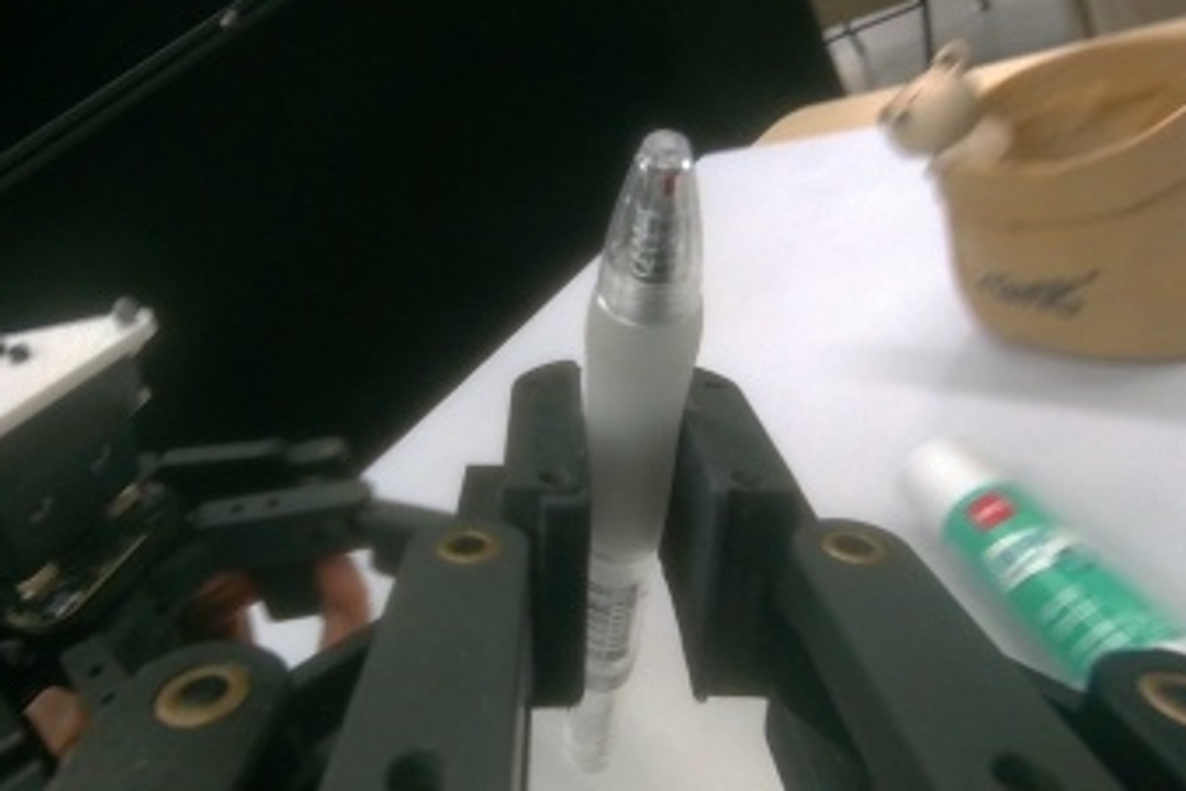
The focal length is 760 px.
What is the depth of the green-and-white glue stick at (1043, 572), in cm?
17.5
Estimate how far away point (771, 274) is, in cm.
41.4
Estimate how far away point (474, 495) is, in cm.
8.3
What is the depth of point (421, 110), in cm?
122.5
